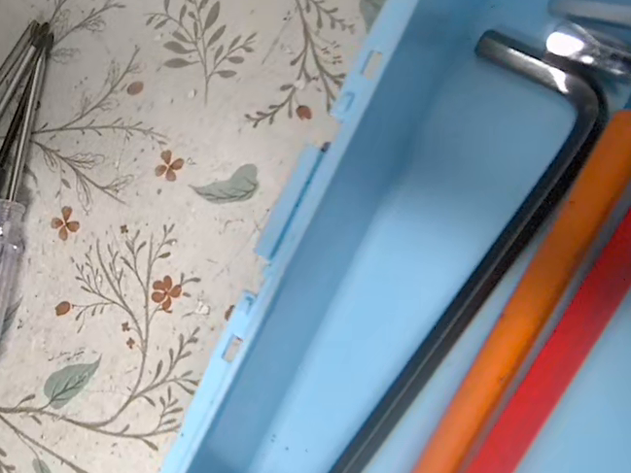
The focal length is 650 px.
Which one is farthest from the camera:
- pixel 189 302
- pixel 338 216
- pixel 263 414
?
pixel 189 302

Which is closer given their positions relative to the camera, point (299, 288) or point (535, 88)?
point (299, 288)

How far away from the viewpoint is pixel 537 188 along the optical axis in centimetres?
23.4

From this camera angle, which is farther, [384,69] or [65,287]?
[65,287]

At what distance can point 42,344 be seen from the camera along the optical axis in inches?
10.70

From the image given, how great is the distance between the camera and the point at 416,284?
243 millimetres

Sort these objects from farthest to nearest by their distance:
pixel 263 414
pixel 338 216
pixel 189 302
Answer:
pixel 189 302, pixel 263 414, pixel 338 216

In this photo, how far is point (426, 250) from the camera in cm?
24.4

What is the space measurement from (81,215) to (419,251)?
0.455ft

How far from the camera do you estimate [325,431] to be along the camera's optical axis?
0.243 m

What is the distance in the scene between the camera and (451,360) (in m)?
0.238

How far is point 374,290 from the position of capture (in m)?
0.245

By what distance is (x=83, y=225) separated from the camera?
0.905ft

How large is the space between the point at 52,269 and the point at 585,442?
201mm

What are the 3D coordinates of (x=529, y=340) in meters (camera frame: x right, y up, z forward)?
(0.058, -0.029, 0.224)

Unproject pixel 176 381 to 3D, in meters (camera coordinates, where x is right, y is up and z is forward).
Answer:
(-0.056, -0.054, 0.258)

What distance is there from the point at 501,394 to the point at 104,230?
157 millimetres

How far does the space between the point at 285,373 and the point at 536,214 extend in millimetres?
90

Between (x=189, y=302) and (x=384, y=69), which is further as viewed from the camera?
(x=189, y=302)

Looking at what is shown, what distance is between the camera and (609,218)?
0.230m

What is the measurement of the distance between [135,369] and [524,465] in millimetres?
136

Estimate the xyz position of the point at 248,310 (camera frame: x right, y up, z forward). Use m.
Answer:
(-0.019, -0.019, 0.183)

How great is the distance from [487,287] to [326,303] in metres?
0.049
